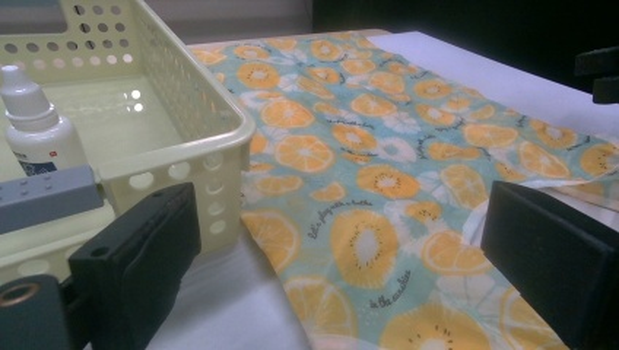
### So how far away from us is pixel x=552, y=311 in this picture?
0.072 m.

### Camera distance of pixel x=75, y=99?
0.296 m.

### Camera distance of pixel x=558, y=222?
0.070 m.

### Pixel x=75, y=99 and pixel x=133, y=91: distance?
0.050 m.

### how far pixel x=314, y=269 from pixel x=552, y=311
0.115 m.

